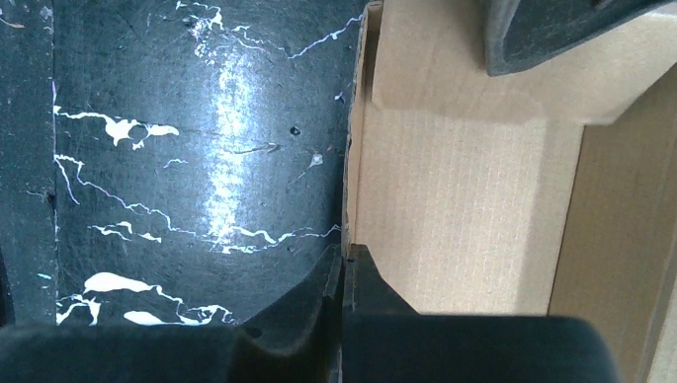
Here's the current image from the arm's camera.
(1) Please report the distance between the lens and the spot at (65, 207). Tell me briefly.
Solution: Maybe 17.3 cm.
(2) Please report the distance between the lens and the spot at (627, 265). Tell me briefly.
Solution: Maybe 13.7 cm.
(3) Please report the distance between the lens and the spot at (337, 154). Tell me briefly.
Solution: Maybe 16.8 cm.
(4) Please report the distance between the lens and the spot at (89, 64). Tell me briefly.
Solution: Maybe 16.0 cm.
(5) Please report the distance between the lens and the spot at (144, 134). Tell me briefly.
Solution: Maybe 16.6 cm.
